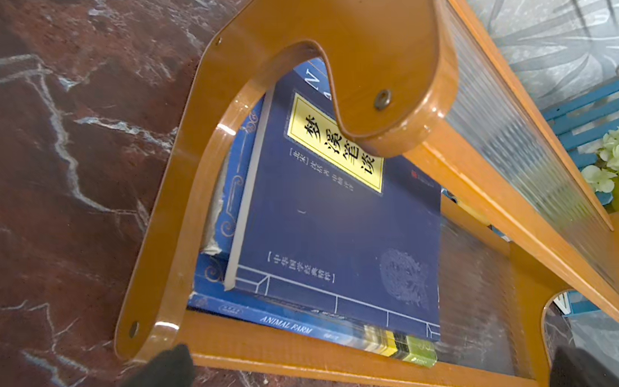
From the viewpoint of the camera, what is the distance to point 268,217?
0.20 meters

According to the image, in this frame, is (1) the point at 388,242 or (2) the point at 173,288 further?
(1) the point at 388,242

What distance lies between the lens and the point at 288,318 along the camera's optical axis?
215mm

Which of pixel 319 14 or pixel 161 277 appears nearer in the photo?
pixel 319 14

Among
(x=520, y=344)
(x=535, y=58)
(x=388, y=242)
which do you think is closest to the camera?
(x=388, y=242)

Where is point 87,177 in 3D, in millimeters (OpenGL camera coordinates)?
(-104, 9, -202)

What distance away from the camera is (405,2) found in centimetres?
11.6

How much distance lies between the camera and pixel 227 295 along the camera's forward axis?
194 millimetres

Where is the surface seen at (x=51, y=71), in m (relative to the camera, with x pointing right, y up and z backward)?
(-0.125, 0.058, -0.205)

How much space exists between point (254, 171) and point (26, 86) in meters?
0.11

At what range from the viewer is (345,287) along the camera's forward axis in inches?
9.12

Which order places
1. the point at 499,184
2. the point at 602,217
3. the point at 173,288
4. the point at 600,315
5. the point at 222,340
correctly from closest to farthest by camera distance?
the point at 499,184, the point at 173,288, the point at 222,340, the point at 602,217, the point at 600,315

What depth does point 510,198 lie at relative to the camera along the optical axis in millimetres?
154

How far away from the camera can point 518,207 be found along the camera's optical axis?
0.16m

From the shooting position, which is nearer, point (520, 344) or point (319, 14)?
point (319, 14)

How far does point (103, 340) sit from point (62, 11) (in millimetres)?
158

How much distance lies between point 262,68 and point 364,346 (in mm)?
174

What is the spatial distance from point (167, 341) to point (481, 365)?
34.5cm

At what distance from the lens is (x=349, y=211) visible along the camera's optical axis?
249mm

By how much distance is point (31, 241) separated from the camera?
0.595 feet

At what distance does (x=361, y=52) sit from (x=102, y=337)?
16.1 centimetres

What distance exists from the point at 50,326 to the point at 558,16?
1.986 ft

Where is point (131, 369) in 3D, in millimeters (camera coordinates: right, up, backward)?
(-77, -72, -192)
